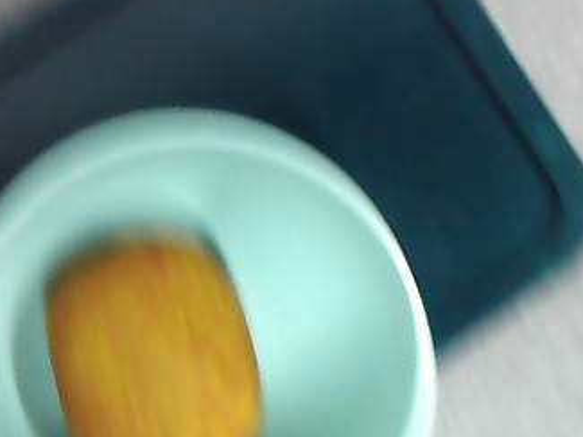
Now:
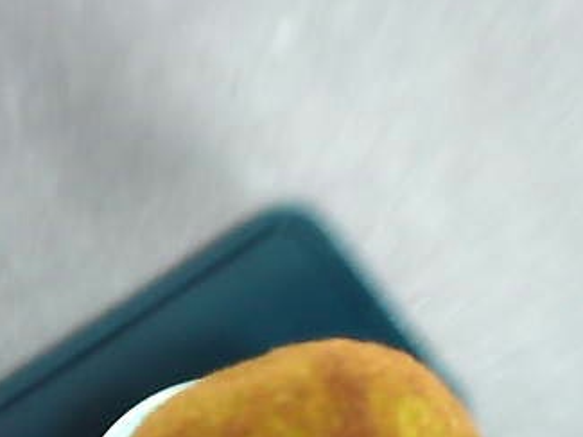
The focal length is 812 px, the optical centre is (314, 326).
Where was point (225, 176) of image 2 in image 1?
out of view
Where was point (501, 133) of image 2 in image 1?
out of view
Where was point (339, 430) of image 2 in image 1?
moved
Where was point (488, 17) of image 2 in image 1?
out of view
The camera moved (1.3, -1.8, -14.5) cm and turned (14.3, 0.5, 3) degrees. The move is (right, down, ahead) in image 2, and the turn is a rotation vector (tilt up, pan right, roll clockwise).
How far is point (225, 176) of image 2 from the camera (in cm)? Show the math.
Match in image 1: out of view, so can't triangulate
Depth ≈ 45.6 cm
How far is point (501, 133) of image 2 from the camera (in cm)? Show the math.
Match in image 1: out of view, so can't triangulate
Depth ≈ 48.0 cm
